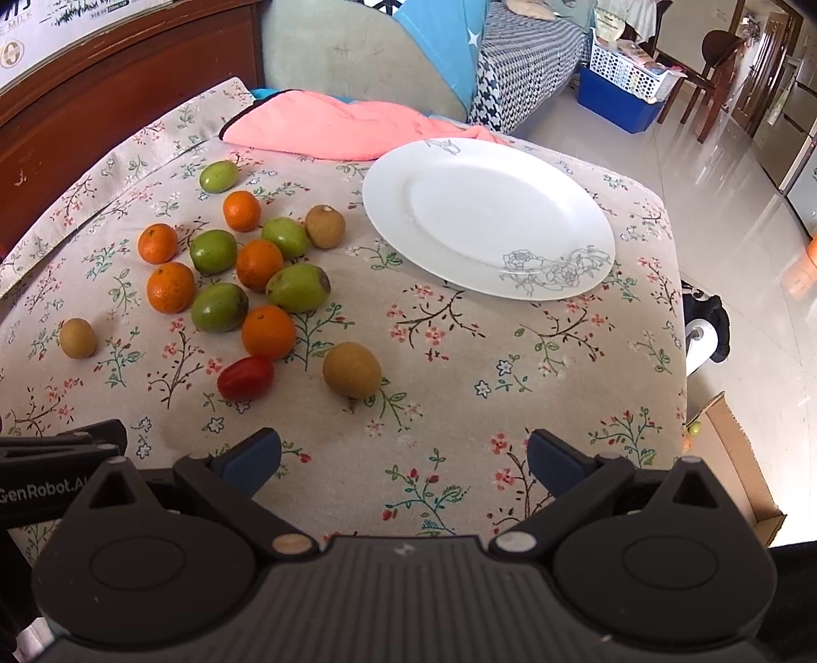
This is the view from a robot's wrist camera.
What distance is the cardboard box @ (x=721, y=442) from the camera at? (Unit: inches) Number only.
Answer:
20.9
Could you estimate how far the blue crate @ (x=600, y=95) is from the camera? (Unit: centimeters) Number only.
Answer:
129.2
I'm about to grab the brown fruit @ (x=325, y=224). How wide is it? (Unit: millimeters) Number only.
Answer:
28
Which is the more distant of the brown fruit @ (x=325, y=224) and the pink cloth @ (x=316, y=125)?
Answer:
pink cloth
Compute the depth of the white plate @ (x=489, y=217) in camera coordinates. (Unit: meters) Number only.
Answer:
0.287
